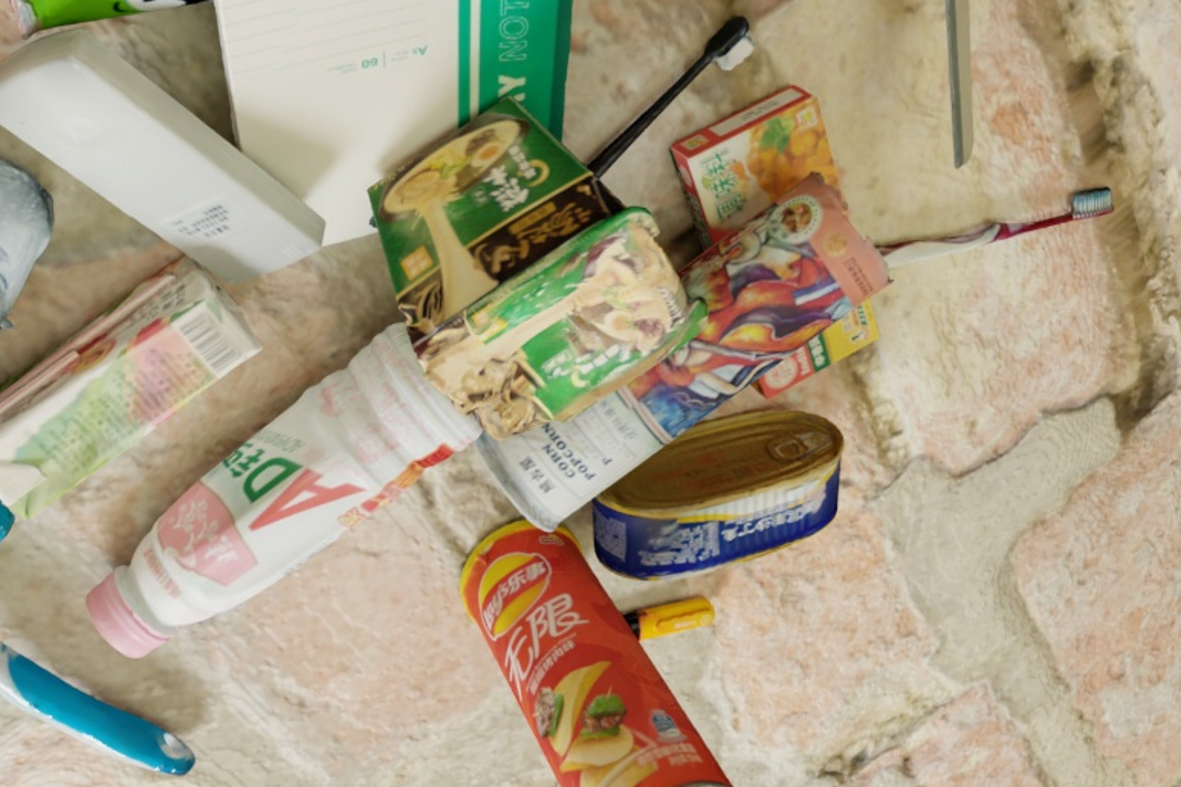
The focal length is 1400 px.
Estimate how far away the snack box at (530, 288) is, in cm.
62.4
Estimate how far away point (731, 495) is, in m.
0.746
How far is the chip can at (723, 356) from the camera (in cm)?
70.0
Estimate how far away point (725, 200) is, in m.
0.738
